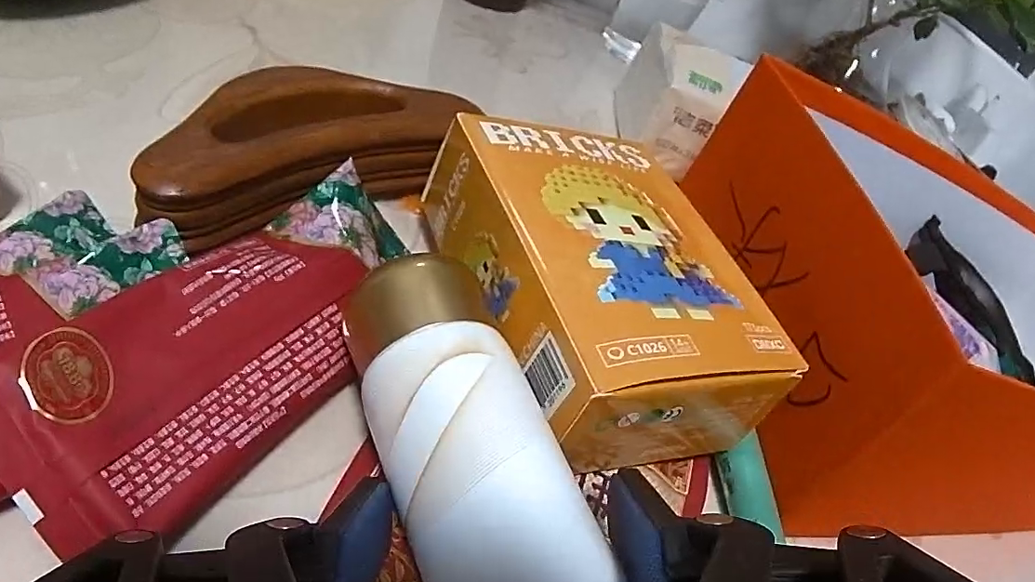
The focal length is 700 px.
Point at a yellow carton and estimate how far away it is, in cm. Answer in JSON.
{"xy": [645, 346], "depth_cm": 16.9}
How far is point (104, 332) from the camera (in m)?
0.15
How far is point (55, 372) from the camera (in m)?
0.14
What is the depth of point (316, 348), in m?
0.18
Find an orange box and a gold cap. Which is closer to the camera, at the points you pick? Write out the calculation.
Orange box: pixel (816, 191), depth ≈ 21.6 cm
Gold cap: pixel (413, 291), depth ≈ 16.6 cm
Comparison: 16.6 < 21.6
Answer: gold cap
